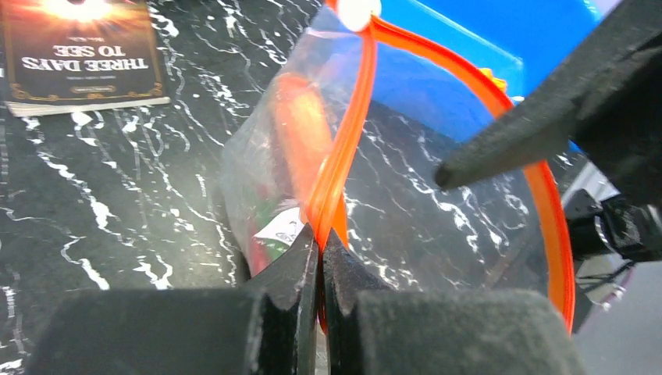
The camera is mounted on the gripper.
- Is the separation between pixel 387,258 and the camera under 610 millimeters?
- yes
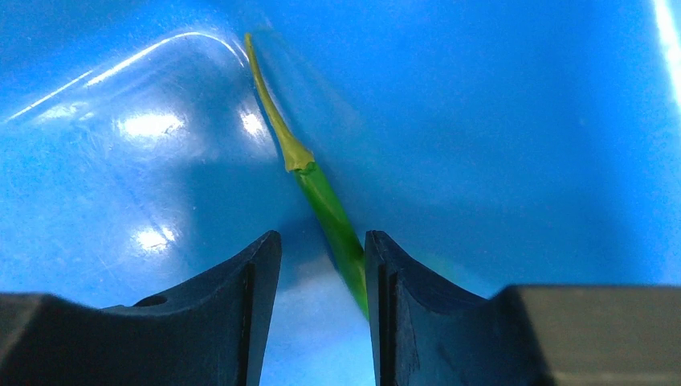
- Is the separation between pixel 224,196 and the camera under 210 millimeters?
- yes
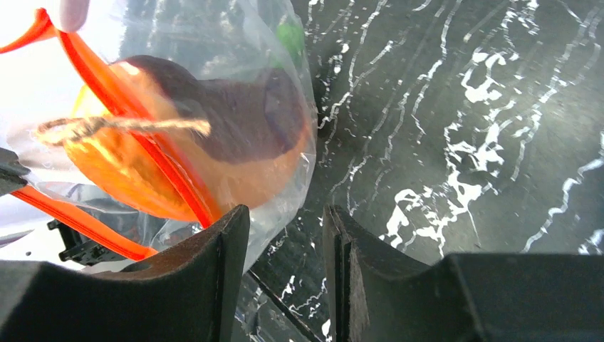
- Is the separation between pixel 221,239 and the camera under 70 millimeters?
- no
